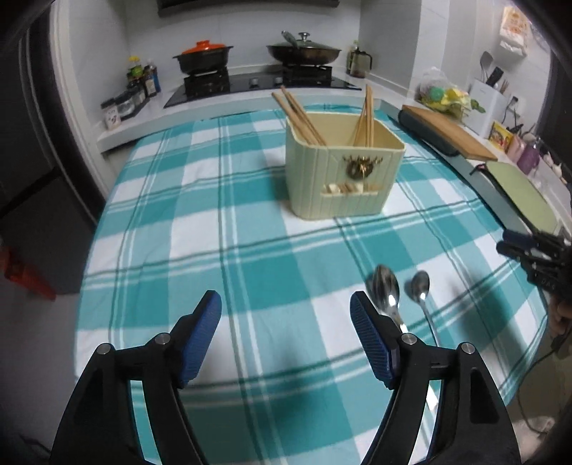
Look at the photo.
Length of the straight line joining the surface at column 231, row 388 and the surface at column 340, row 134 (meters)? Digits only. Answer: 0.41
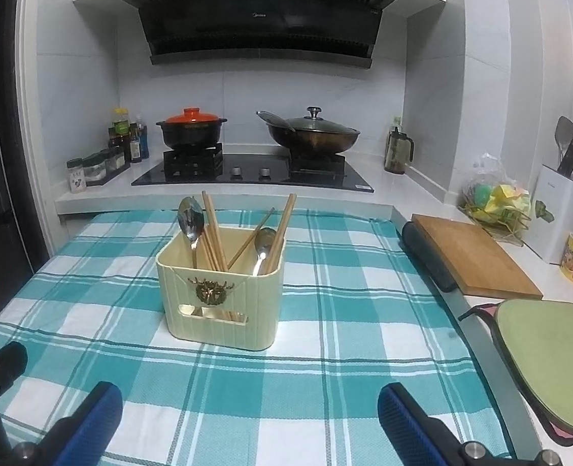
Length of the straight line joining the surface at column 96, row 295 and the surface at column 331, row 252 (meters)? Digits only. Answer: 0.49
